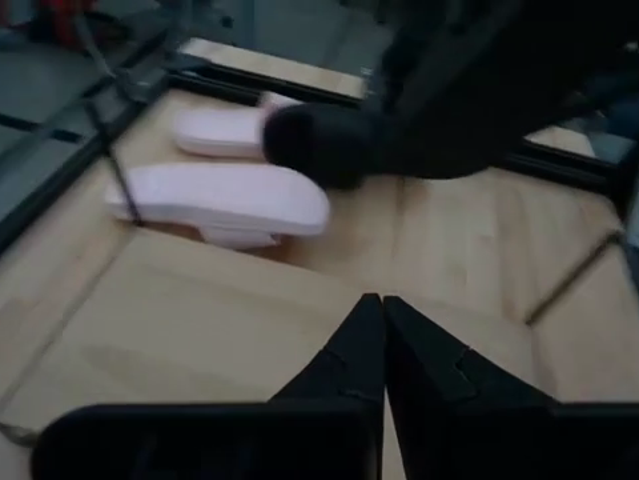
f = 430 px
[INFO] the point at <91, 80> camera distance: 228.9 cm.
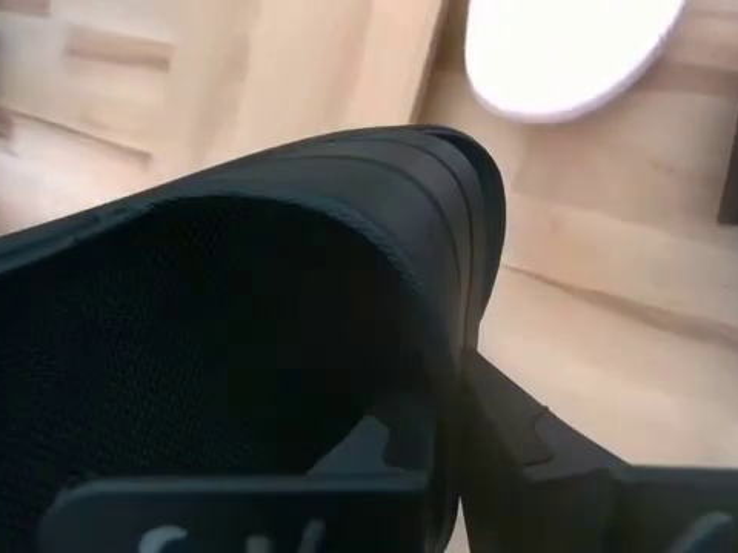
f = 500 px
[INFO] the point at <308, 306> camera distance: 14.4 cm.
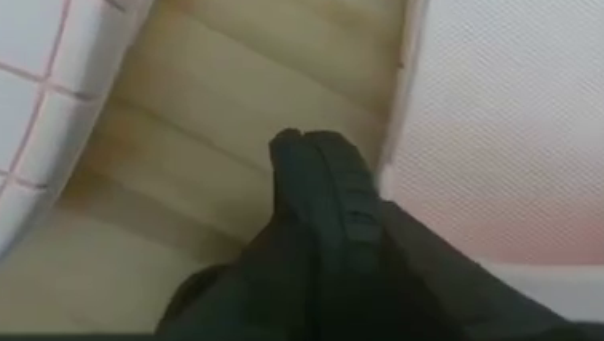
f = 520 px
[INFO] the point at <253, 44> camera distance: 18.6 cm.
